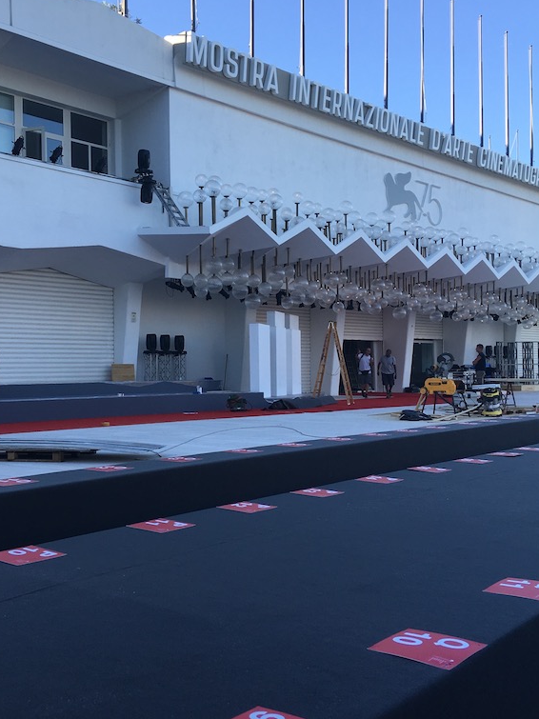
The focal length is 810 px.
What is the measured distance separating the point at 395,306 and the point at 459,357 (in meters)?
6.32

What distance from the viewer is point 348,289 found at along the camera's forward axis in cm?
2332

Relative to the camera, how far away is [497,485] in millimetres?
8057

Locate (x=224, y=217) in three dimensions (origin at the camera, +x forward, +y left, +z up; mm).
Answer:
(20193, 1133, 3543)

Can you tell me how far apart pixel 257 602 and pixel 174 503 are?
8.98ft

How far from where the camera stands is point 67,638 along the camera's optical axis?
11.4ft

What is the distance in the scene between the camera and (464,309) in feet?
91.7

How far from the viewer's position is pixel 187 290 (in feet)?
74.0

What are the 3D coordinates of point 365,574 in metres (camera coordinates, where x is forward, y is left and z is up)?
(4.58, -0.53, -1.21)

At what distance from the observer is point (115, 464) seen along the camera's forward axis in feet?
24.4

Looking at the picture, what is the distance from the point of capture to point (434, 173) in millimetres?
29875

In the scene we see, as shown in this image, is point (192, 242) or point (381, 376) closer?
point (192, 242)

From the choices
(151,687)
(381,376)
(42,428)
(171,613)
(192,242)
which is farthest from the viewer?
(381,376)

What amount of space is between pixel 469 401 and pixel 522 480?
11.5 meters

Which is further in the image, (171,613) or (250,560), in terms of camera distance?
(250,560)

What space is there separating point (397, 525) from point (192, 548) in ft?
5.34

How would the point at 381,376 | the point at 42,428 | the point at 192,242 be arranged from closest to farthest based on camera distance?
the point at 42,428 < the point at 192,242 < the point at 381,376

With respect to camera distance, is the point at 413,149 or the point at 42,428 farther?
the point at 413,149

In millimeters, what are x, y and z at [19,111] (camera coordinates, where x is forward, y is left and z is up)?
(19777, 6190, 6134)

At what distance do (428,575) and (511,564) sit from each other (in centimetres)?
57

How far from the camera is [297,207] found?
20574 mm

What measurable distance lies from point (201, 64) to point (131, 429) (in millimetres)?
11613

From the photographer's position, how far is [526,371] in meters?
32.9
